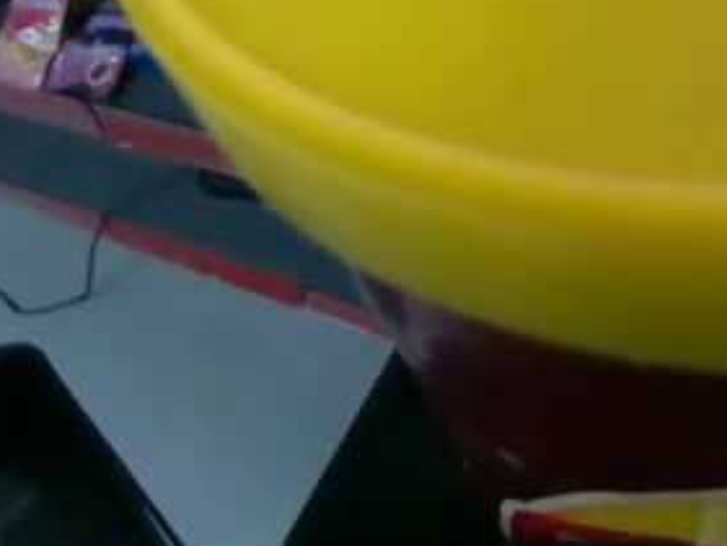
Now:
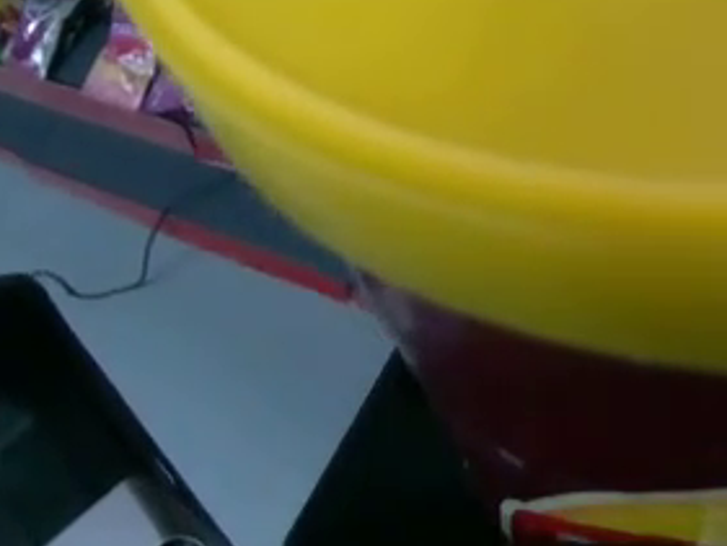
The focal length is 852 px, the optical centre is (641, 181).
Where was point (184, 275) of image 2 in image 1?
[133, 284]
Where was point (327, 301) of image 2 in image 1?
[281, 308]
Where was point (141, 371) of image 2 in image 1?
[82, 391]
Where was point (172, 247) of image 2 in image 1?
[116, 253]
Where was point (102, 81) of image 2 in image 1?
[2, 61]
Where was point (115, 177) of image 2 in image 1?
[56, 181]
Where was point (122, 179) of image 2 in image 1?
[64, 184]
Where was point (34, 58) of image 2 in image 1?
out of view
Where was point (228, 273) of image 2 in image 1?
[178, 281]
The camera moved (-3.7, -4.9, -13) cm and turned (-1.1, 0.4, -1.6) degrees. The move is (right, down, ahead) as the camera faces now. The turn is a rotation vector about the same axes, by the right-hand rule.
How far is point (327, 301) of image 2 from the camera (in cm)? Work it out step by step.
Same point in image 1: (281, 308)
Lens distortion: small
Without the rotation = (281, 308) rotated by (1.1, -0.4, 1.6) degrees = (272, 282)
Shift in x = 272 − 327 = -55 px
Pixels from centre = 272 − 641 = -369 px
Depth = (focal length × move right − pixels from centre × move ahead) ÷ shift = (852 × (-3.7) − (-369) × (-13)) ÷ (-55) = (-3152.4 − 4797) ÷ (-55) = -7949.4 ÷ (-55) = 144.5 cm
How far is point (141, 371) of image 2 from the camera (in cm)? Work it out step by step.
Same point in image 1: (82, 391)
Lens distortion: small
Without the rotation = (82, 391) rotated by (1.1, -0.4, 1.6) degrees = (70, 359)
Shift in x = 70 − 141 = -71 px
Pixels from centre = 70 − 641 = -571 px
Depth = (focal length × move right − pixels from centre × move ahead) ÷ shift = (852 × (-3.7) − (-571) × (-13)) ÷ (-71) = (-3152.4 − 7423) ÷ (-71) = -10575.4 ÷ (-71) = 148.9 cm
